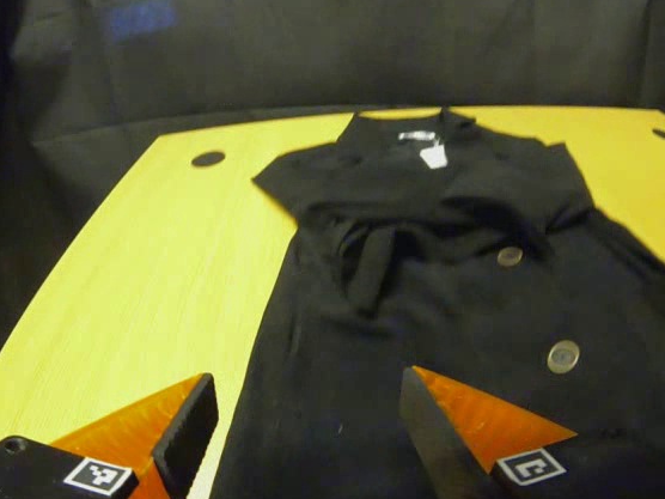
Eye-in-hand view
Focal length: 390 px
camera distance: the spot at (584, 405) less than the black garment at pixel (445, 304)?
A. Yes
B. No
A. Yes
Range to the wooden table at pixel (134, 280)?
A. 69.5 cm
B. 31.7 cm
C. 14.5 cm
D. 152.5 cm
B. 31.7 cm
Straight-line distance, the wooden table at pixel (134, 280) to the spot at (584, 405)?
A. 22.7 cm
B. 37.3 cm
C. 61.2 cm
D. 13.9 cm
B. 37.3 cm
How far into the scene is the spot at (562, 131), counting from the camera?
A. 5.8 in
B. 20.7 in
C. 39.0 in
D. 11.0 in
B. 20.7 in
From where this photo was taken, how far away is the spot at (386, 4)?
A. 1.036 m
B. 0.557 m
B. 0.557 m
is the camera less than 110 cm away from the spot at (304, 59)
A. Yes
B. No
A. Yes
